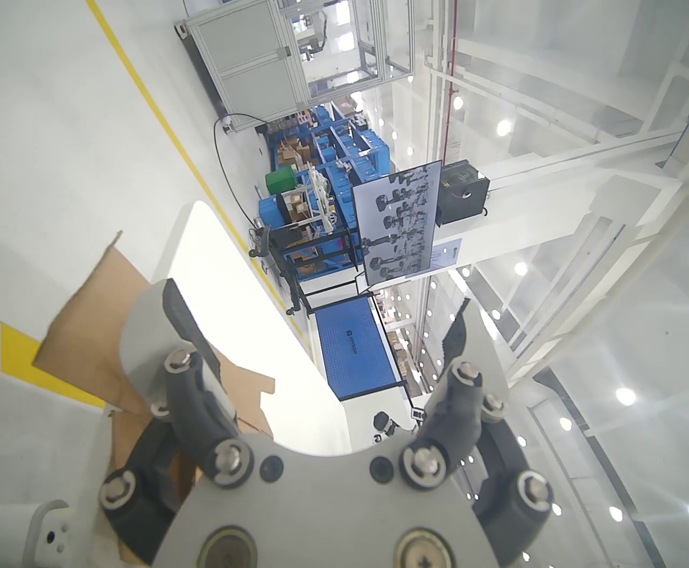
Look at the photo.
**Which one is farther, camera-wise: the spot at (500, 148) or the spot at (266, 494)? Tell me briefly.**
The spot at (500, 148) is deeper.

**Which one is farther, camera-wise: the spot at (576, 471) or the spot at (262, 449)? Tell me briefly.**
The spot at (576, 471) is deeper.

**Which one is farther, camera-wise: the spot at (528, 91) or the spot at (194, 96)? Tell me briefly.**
The spot at (528, 91) is deeper.

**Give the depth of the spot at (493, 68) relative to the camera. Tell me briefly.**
The camera is 4.24 meters from the spot at (493, 68).

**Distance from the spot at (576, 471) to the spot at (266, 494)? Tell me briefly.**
Looks like 6.57 meters.

